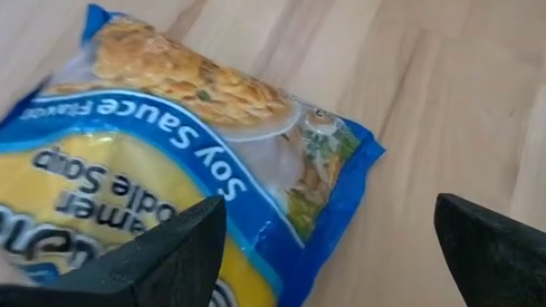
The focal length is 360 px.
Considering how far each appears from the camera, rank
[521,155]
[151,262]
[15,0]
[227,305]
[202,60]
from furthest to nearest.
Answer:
[15,0] → [521,155] → [202,60] → [227,305] → [151,262]

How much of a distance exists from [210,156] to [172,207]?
20 millimetres

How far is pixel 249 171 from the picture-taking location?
124 mm

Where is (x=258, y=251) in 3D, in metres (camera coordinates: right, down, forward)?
(-0.004, 0.031, 0.115)

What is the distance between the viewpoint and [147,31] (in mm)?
147

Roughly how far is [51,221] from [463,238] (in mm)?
114

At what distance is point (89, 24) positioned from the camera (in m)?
0.162

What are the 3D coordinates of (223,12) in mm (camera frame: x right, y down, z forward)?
(-25, -74, 191)

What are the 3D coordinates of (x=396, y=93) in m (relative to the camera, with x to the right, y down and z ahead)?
(0.062, -0.030, 0.178)

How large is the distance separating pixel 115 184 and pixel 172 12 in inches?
4.48

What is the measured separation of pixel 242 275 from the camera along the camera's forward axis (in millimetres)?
111

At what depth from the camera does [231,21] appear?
7.44 inches

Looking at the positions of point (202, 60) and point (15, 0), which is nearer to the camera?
point (202, 60)

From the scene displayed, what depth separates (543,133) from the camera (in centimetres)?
17.2

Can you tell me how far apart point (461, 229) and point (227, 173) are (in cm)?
7.2

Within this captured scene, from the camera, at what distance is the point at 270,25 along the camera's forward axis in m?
0.189

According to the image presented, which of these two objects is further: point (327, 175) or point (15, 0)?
point (15, 0)

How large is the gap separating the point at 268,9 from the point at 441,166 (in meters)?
0.119

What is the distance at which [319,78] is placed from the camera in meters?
0.180

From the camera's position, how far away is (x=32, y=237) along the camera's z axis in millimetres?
109

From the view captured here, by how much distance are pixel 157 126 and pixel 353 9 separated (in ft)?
0.425

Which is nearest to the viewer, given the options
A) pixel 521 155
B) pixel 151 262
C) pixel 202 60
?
pixel 151 262

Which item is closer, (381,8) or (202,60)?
(202,60)
